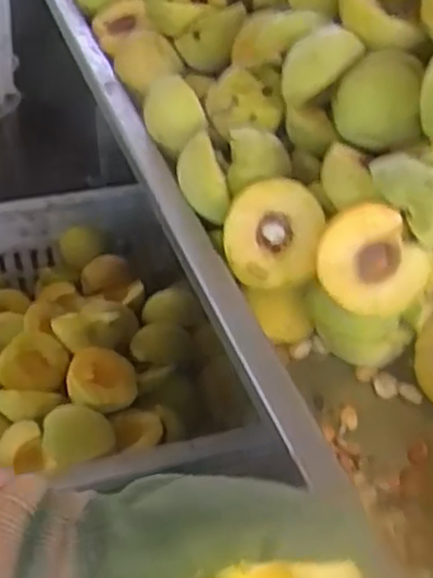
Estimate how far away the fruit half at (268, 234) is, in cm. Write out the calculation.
Opposite edges: (274, 178), (274, 290)
Physical span ≈ 6.8 cm
Span in the image = 290 - 178 = 112 px
Focal length ≈ 730 px
Depth = focal length * physical span / span in the image = 730 * 6.8 / 112 = 44.3 cm
